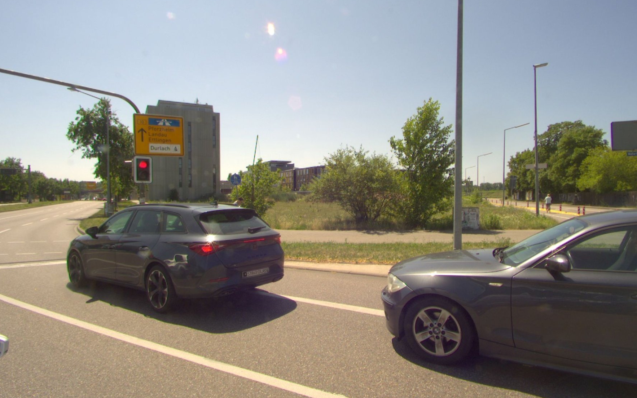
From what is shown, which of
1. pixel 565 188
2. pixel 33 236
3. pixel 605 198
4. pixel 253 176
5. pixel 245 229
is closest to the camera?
pixel 245 229

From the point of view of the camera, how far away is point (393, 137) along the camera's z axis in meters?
17.8

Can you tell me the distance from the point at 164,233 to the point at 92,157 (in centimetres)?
3270

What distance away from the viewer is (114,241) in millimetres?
5579

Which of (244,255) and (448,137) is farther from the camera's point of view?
(448,137)

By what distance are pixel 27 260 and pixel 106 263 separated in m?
5.87

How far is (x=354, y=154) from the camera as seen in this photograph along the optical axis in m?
19.1

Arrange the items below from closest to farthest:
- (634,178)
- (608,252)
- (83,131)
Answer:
(608,252) → (83,131) → (634,178)

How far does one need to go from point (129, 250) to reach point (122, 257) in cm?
22

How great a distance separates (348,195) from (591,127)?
6006 cm

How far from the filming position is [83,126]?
32716mm

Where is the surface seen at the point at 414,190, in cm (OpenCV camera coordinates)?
(461, -36, 1699)

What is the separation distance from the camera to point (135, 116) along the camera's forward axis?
13260 millimetres

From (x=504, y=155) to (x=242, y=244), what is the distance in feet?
128

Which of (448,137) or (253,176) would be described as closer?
(448,137)

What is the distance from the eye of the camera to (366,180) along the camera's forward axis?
58.4 ft

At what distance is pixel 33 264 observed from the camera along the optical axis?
8.85 m

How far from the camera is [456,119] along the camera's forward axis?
882 cm

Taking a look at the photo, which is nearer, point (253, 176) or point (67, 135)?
point (253, 176)

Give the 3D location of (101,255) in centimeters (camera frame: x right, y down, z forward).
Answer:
(-351, 88, 576)

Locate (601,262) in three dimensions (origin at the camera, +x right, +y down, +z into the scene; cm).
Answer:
(306, 66, 380)

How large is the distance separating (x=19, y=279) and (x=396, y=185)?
52.2ft

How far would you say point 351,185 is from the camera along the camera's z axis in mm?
17452
